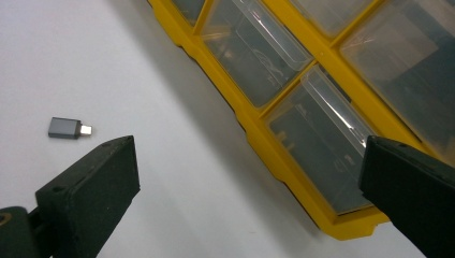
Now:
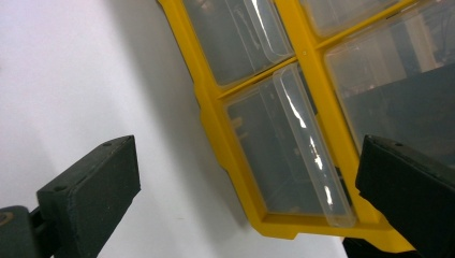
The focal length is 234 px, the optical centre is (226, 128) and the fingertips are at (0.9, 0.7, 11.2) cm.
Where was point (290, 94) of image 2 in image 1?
[321, 91]
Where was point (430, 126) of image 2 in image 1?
out of view
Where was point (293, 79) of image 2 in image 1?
[320, 78]
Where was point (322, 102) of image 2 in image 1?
[355, 93]
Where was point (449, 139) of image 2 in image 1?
out of view
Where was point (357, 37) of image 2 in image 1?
[365, 26]
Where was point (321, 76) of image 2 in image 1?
[344, 68]
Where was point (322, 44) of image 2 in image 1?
[334, 42]
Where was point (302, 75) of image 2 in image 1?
[326, 73]
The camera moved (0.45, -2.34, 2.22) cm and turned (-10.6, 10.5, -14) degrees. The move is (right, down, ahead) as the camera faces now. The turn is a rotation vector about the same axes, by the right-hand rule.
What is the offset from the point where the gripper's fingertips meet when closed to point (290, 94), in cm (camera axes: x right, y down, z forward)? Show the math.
Same point in image 1: (321, 91)
Lens distortion: small
With the camera's turn undone = (321, 91) rotated by (10.6, -10.5, 14) degrees = (288, 68)
Disparity in y = 68 - 94 = -26 px
Pixels from centre = 68 - 128 = -60 px
Depth = (focal length · move down - pixels from centre · move ahead) / disparity = (234 · (-2.34) - (-60) · 2.22) / (-26) = (-547.56 - (-133.2)) / (-26) = -414.36 / (-26) = 15.9 cm
Right of the camera = (x - centre x) · depth / focal length = (290 - 226) · 15.9 / 234 = 4.3 cm
Down from the camera = (y - centre y) · depth / focal length = (94 - 128) · 15.9 / 234 = -2.3 cm
Offset = (right, down, depth) - fingertips = (4.3, -2.3, 15.9) - (0.9, 0.7, 11.2) = (3.4, -3.0, 4.7) cm
If I closed now, would that point be between the fingertips? no
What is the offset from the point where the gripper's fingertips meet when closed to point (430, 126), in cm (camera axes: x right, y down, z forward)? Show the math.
Same point in image 1: out of view, so can't triangulate
Estimated depth ≈ 12.6 cm
Right of the camera = (x - centre x) · depth / focal length = (430 - 226) · 12.6 / 234 = 11.0 cm
Down from the camera = (y - centre y) · depth / focal length = (126 - 128) · 12.6 / 234 = -0.1 cm
Offset = (right, down, depth) - fingertips = (11.0, -0.1, 12.6) - (0.9, 0.7, 11.2) = (10.1, -0.8, 1.4) cm
If I closed now, would that point be between the fingertips? no
